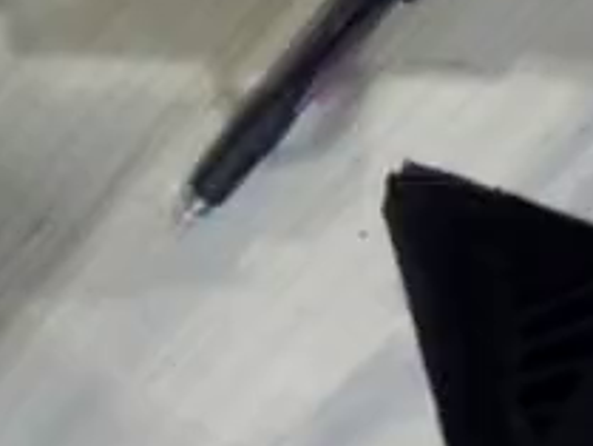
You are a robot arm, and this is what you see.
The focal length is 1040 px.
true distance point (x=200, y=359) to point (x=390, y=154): 3.6 inches.
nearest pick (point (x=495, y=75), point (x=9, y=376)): Point (x=495, y=75).
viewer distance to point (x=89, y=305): 12.2 inches.
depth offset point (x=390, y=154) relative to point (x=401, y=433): -2.5 inches.
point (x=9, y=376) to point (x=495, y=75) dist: 6.8 inches.
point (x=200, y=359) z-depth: 12.8 inches.
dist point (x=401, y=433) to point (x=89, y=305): 4.3 inches.
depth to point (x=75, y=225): 11.5 inches.
